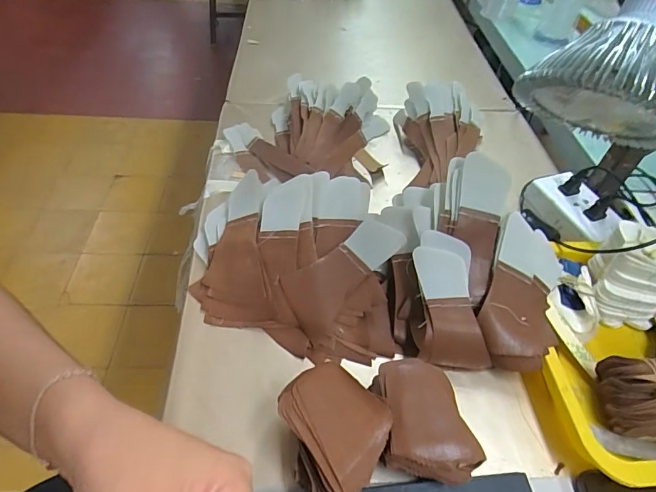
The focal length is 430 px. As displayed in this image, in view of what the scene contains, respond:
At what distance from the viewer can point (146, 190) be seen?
1.624m

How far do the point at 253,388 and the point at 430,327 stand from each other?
0.179 m

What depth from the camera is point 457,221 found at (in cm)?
43.9

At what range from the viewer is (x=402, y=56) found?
981 millimetres

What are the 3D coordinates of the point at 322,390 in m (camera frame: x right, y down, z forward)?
(-0.004, 0.115, 0.340)

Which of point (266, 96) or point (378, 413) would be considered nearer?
point (378, 413)

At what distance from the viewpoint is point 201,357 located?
0.427 meters

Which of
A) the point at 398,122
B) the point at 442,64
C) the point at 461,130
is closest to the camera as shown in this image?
the point at 461,130

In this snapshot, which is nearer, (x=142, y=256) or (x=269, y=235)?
(x=269, y=235)

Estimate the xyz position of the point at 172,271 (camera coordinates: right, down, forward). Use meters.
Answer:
(-0.497, 0.081, 1.361)

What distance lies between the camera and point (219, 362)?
42.3 cm

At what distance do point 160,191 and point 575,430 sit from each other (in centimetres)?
158.1

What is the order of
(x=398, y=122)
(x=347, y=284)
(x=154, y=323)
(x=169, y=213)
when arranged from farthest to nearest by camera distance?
(x=169, y=213), (x=154, y=323), (x=398, y=122), (x=347, y=284)

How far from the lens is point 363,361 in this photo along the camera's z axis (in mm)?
431

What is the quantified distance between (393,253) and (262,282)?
144 mm

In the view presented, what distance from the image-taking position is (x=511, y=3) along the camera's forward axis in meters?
0.966

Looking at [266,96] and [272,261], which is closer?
[272,261]

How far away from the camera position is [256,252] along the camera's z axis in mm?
460

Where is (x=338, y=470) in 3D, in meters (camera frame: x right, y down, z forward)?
(0.008, 0.161, 0.306)

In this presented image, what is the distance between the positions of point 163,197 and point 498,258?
1.425 meters

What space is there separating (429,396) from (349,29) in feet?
2.896

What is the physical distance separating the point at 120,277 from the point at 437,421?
4.129 ft

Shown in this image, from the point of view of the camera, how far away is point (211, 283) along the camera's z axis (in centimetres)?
46.6
